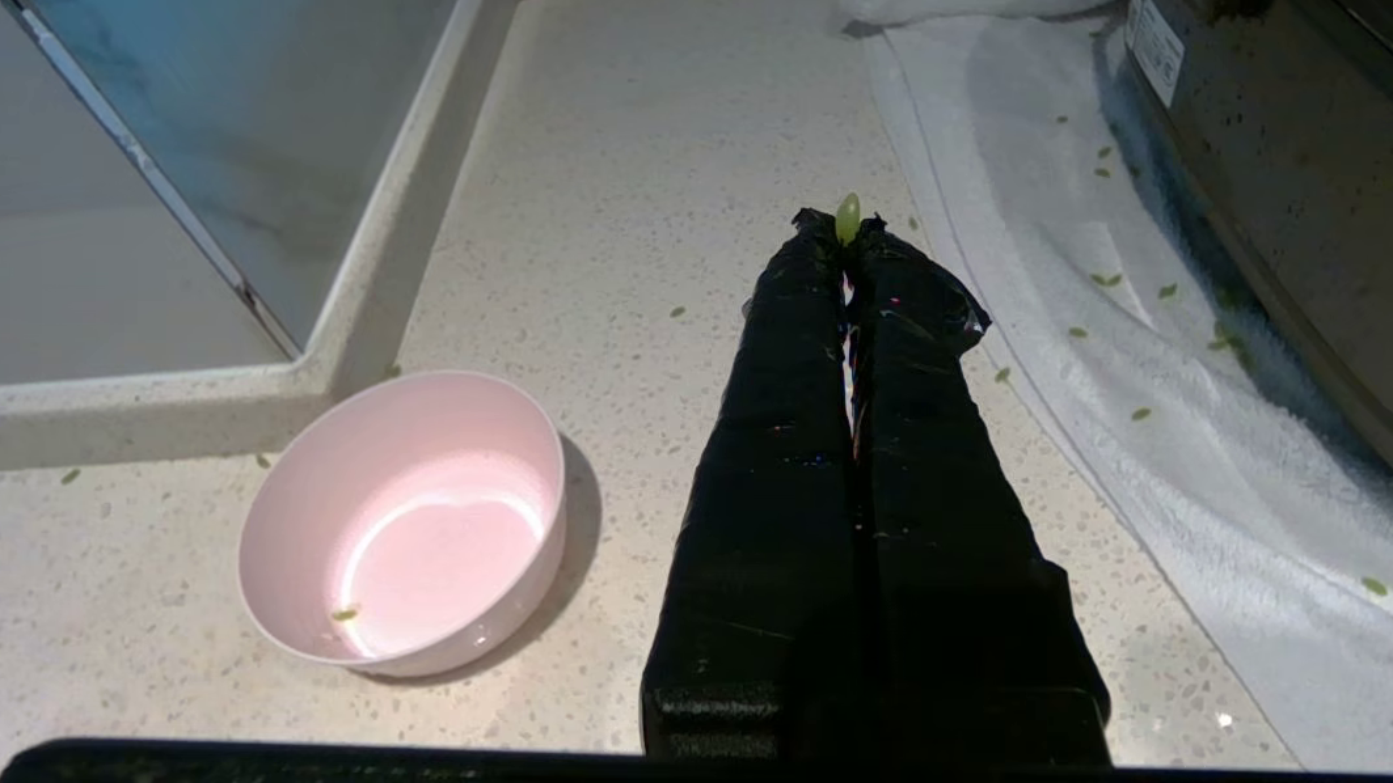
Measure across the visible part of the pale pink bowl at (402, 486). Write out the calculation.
Physical span ≈ 11.7 cm
Edges: (402, 377), (402, 676)
Span in pixels = 676 - 377 = 299 px
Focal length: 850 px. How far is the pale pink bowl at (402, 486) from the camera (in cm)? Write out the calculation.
Distance from the camera = focal length × physical span / span in pixels = 850 × 11.7 / 299 = 33.3 cm
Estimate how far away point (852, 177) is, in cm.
46.4
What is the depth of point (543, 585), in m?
0.312
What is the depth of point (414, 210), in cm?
44.1
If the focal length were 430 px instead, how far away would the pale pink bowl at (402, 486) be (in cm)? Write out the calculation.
Distance from the camera = focal length × physical span / span in pixels = 430 × 11.7 / 299 = 16.8 cm
